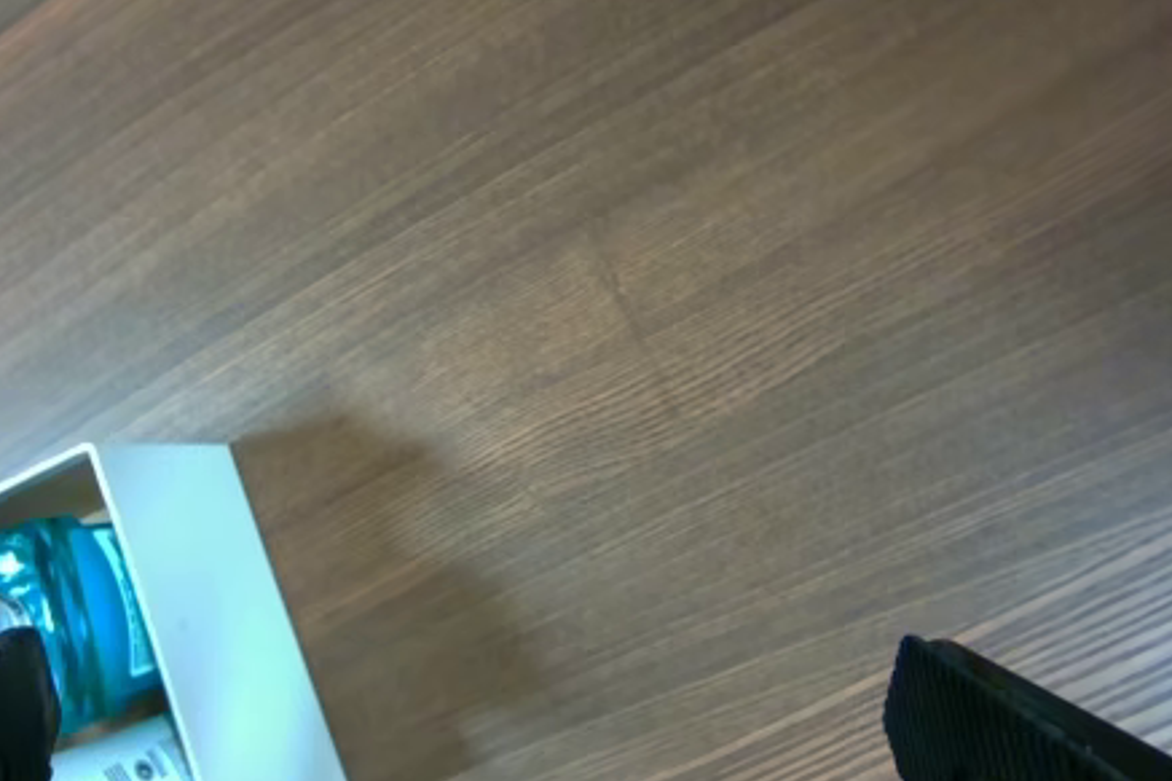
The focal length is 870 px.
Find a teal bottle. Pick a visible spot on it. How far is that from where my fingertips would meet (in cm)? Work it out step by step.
Where the fingertips would meet: at (491, 673), depth: about 9.5 cm
Teal bottle: at (52, 567), depth: about 30.4 cm
Ahead = object depth - fingertip depth = 30.4 - 9.5 = 20.9 cm
Right of the fingertips: about -15.5 cm
Down from the fingertips: about 4.0 cm
Straight-line distance = sqrt(ahead^2 + right^2 + down^2) = sqrt(20.9^2 + (-15.5)^2 + 4.0^2) = 26.3 cm
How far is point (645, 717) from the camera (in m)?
0.371
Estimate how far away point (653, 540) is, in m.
0.378
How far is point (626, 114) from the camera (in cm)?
40.3
